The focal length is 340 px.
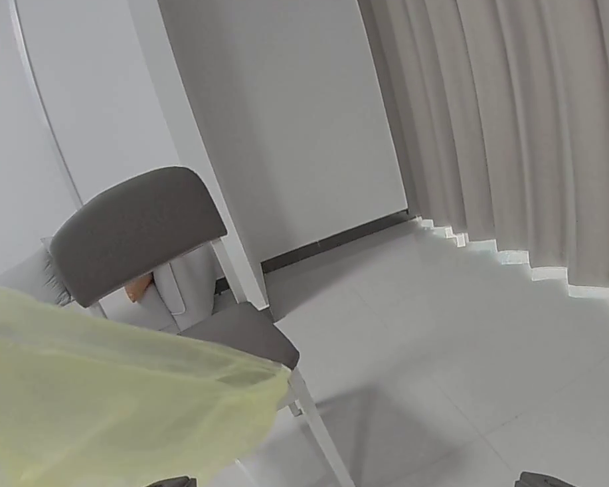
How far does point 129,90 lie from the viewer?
1767 mm

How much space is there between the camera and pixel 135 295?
4.621ft

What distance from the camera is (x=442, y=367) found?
38.28 inches

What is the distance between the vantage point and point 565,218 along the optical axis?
1105mm

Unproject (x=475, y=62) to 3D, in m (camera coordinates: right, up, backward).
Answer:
(0.671, 0.774, -1.262)

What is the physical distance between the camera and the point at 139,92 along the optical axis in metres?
1.74

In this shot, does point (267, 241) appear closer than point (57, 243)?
No

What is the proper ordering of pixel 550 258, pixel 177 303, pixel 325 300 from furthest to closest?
pixel 325 300 → pixel 177 303 → pixel 550 258

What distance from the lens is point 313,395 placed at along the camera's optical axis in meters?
1.06

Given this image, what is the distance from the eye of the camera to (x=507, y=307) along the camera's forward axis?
1.14m

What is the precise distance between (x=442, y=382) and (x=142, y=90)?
1952mm

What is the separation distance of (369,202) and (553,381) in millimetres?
1719

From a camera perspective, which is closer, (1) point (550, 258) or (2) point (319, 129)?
(1) point (550, 258)

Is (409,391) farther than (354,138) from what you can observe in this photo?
No

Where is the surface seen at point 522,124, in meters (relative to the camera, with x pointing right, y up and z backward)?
(0.776, 0.467, -1.105)

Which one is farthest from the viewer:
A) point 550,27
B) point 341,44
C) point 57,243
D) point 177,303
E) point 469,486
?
point 341,44

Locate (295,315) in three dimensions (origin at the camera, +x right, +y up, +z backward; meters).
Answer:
(-0.046, -0.345, -1.640)

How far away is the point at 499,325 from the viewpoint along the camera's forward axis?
1058 mm

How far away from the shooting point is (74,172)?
1914mm

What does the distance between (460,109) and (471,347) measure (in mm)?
1083

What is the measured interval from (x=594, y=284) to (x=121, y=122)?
2.39m

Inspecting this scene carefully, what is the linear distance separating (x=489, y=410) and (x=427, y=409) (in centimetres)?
17.2

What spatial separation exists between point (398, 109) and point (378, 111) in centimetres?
17.4
